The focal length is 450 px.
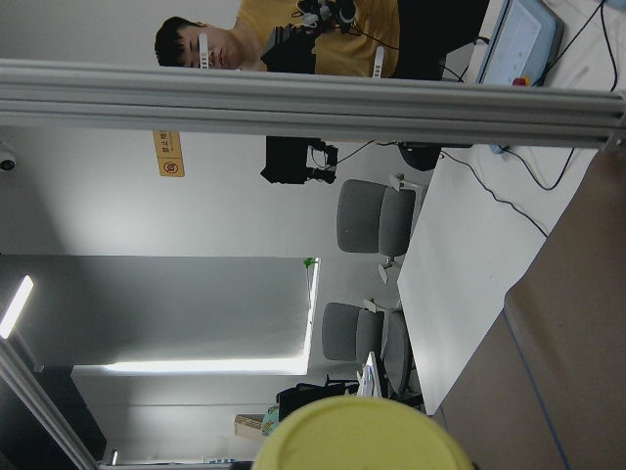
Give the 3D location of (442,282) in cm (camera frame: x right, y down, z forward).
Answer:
(39.1, 14.9, 137.9)

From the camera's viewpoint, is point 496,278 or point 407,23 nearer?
point 496,278

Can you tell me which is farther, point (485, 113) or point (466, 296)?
point (466, 296)

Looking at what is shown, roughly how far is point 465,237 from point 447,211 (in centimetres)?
14.8

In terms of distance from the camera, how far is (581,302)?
618 millimetres

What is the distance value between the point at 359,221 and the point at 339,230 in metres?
0.13

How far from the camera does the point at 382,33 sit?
4.870 ft

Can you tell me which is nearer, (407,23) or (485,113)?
(485,113)

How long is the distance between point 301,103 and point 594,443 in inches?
22.50

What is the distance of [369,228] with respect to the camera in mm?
2615

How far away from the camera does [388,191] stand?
8.169 ft

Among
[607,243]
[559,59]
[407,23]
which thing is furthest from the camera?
[407,23]

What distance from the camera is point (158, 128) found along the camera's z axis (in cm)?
49.6

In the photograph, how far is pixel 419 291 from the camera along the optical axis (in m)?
1.59

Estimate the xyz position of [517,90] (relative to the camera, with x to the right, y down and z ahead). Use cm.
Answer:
(22.6, -15.9, 50.2)

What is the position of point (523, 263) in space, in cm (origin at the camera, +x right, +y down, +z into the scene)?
(43.8, 6.3, 94.6)

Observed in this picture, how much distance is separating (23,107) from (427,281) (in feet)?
4.18

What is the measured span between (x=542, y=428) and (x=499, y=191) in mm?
537

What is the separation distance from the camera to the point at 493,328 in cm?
85.9

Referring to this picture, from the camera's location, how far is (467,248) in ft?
4.00

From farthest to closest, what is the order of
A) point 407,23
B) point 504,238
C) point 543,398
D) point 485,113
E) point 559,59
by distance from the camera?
point 407,23
point 504,238
point 559,59
point 543,398
point 485,113

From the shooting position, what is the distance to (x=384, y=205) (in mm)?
2527

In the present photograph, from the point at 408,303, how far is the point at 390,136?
128.8cm
